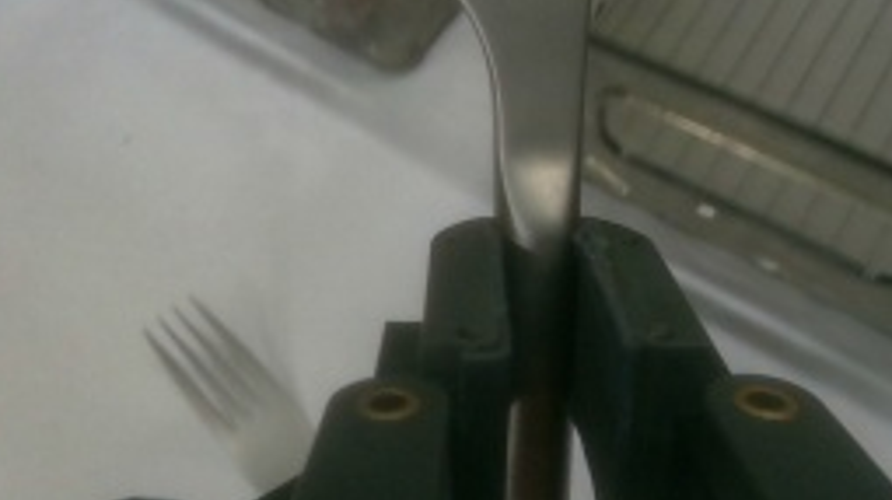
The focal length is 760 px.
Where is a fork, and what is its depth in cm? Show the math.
Position in the image: (239, 396)
Endpoints: (203, 414), (265, 369)
Size in pixels = sqrt((265 - 203)**2 + (414 - 369)**2) = 77 px
Real size ~ 2.3 cm
Distance = focal length * real size / size in pixels = 760 * 2.3 / 77 = 22.7 cm
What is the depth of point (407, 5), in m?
0.242
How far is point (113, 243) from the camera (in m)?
0.259
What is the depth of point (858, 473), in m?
0.057
